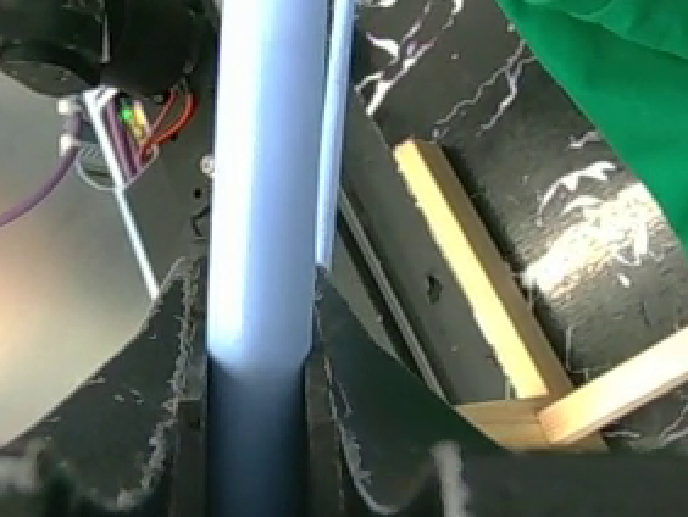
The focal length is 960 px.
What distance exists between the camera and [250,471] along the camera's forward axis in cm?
10.0

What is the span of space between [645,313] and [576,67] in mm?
114

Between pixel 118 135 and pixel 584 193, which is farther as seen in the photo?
pixel 118 135

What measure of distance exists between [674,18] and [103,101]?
1.256ft

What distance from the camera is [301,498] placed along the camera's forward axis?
0.337 ft

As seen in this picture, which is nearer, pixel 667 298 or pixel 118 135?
pixel 667 298

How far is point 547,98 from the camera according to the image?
0.409 meters

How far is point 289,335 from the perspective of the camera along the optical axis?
3.99 inches

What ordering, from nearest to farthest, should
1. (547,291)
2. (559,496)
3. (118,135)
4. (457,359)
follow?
1. (559,496)
2. (547,291)
3. (457,359)
4. (118,135)

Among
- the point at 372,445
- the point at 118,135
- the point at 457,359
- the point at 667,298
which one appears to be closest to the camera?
the point at 372,445

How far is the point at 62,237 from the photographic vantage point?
1.955 ft

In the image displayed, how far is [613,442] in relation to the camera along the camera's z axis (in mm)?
386

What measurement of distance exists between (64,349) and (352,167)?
232 mm

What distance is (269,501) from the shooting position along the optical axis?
0.330ft

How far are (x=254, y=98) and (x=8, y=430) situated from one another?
0.570 metres

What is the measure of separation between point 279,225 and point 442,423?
0.027 meters

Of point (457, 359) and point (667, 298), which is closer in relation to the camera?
point (667, 298)

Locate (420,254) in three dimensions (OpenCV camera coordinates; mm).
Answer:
(35, -2, 449)

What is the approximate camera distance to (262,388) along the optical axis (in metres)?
0.101

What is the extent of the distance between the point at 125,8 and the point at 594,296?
0.266 m

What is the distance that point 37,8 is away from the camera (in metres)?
0.420

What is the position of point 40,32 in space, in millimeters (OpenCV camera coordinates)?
(-139, -103, 421)

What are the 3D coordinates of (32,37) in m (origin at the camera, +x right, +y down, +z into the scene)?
(-0.143, -0.101, 0.422)
